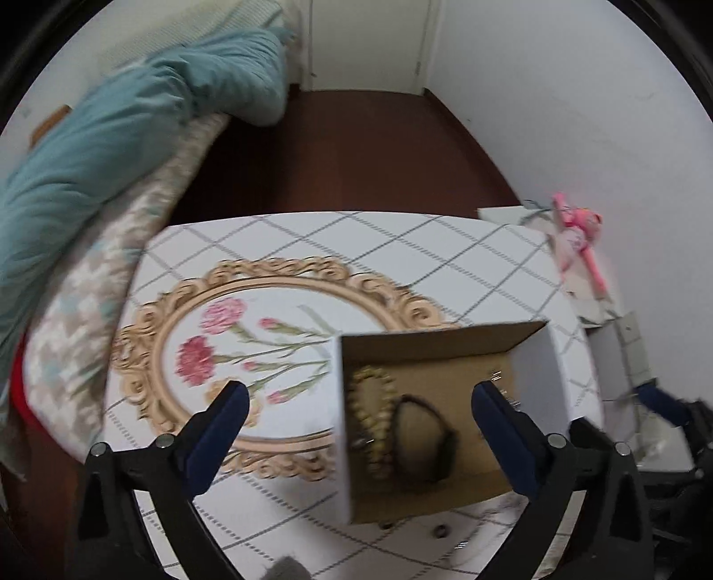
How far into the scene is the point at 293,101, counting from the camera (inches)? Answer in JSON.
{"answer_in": 56.8}
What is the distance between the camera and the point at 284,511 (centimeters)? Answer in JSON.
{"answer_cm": 16.7}
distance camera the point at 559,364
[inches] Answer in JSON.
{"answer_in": 6.7}
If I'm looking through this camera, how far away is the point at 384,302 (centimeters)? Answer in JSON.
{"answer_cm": 26.4}
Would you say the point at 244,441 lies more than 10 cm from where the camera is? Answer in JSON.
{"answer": true}
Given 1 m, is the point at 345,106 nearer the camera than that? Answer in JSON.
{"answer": false}
